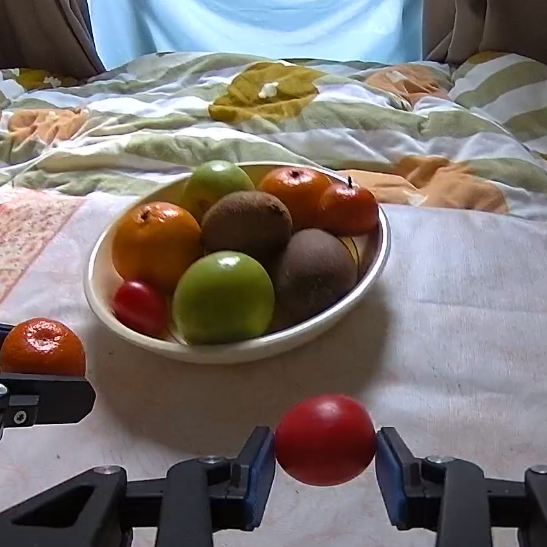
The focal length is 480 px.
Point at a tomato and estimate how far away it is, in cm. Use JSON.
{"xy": [326, 435], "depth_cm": 13.2}
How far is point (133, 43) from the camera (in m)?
1.411
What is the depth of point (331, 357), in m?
0.273
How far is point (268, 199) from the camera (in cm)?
27.5
